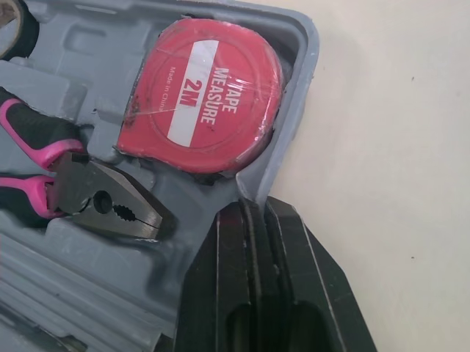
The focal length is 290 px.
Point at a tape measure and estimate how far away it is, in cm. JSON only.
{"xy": [205, 102], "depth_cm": 9.6}
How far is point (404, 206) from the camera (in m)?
0.10
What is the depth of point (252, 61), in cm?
9.4
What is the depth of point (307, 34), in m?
0.09
